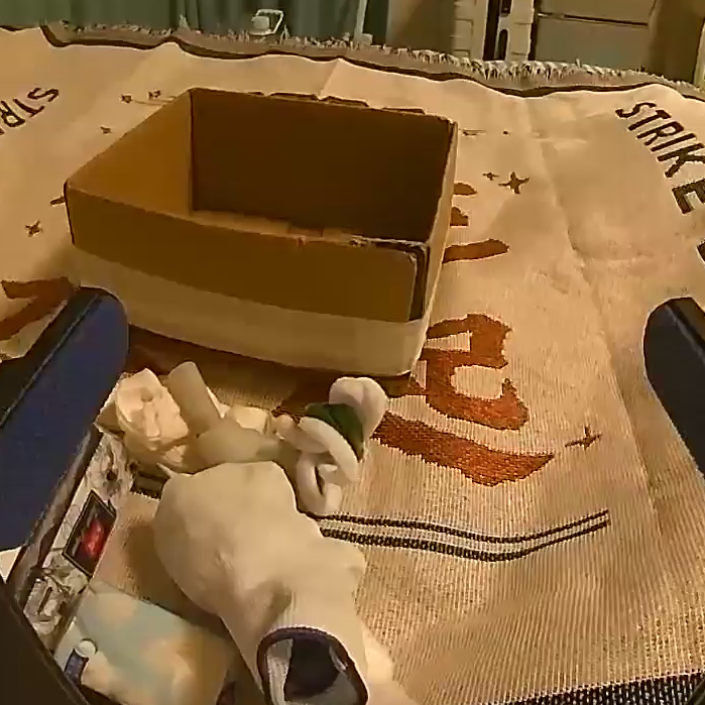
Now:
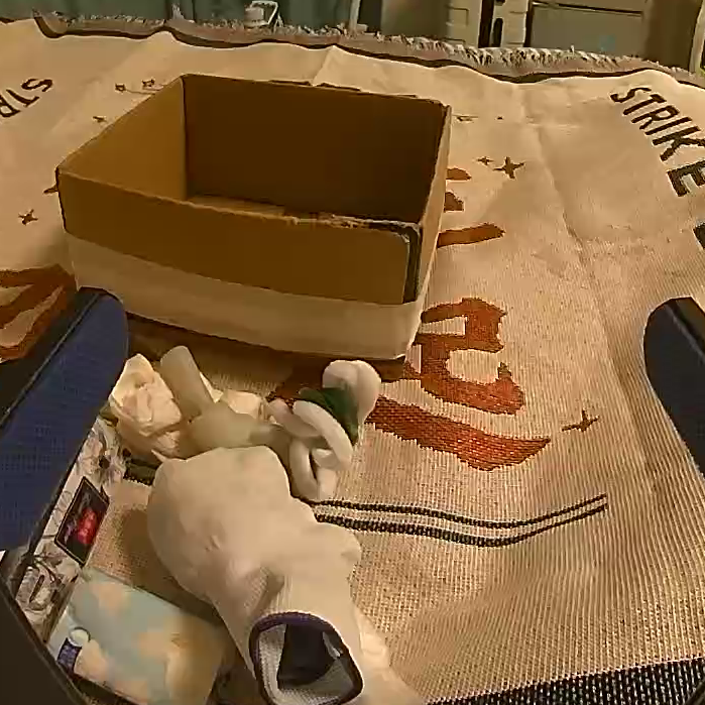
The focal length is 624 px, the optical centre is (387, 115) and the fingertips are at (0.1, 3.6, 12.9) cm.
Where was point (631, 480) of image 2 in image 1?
[634, 497]
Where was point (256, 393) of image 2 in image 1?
[263, 408]
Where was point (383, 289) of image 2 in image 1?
[390, 308]
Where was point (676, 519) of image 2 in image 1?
[676, 537]
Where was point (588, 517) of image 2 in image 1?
[591, 533]
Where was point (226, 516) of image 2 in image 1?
[233, 531]
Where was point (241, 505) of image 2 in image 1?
[248, 520]
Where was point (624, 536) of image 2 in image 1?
[626, 551]
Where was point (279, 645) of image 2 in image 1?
[287, 659]
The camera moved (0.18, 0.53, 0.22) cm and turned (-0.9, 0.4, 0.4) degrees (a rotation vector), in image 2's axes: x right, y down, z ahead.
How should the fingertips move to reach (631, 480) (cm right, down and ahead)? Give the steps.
In image 1: (634, 497)
Lens distortion: too large to triangulate
Depth ≈ 24.2 cm
Right of the camera ≈ 11.6 cm
Down from the camera ≈ 17.3 cm
From the fingertips = (right, down, depth) - fingertips = (11.6, 17.3, 24.2) - (0.1, 3.6, 12.9) = (11.5, 13.7, 11.3) cm
Would closing now pinch that exact spot? no
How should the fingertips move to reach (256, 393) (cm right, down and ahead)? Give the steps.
In image 1: (263, 408)
Lens distortion: too large to triangulate
Depth ≈ 29.8 cm
Right of the camera ≈ -6.9 cm
Down from the camera ≈ 14.6 cm
From the fingertips = (right, down, depth) - fingertips = (-6.9, 14.6, 29.8) - (0.1, 3.6, 12.9) = (-7.0, 11.0, 16.9) cm
Would closing now pinch that exact spot? no
